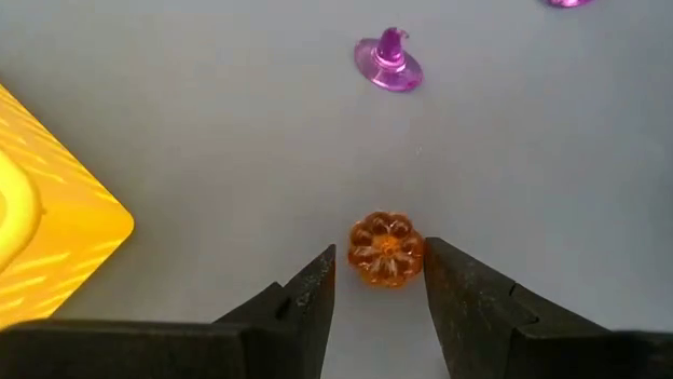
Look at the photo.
Question: Give the depth of the small orange pumpkin at (386, 249) relative to the camera. (in centimeters)
Answer: 10.7 centimeters

Question: So how far away from us is the blue-grey worktop at (207, 125) in this picture in centimeters?
Answer: 11.8 centimeters

Question: What distance separates the spot at pixel (92, 266) from the camera in centimeters?
Answer: 10.4 centimeters

Question: Please report the distance between the lens and the spot at pixel (97, 94). (in centimeters)
Answer: 12.0 centimeters

Question: How far is the spot at pixel (97, 94) away from the spot at pixel (47, 61) in centimeters?
Answer: 2.2 centimeters

